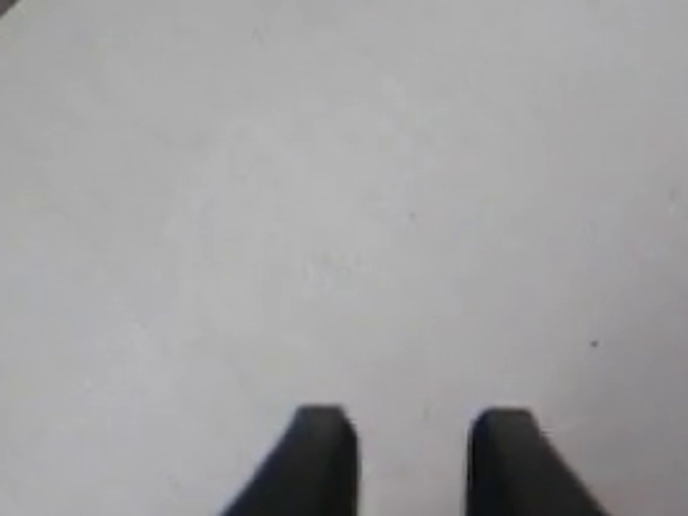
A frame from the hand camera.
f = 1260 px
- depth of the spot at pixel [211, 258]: 22.1 centimetres.
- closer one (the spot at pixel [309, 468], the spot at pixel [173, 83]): The spot at pixel [309, 468].
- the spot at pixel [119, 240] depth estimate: 22.2 centimetres.
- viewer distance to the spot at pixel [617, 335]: 21.5 centimetres.
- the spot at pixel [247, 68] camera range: 22.5 centimetres.
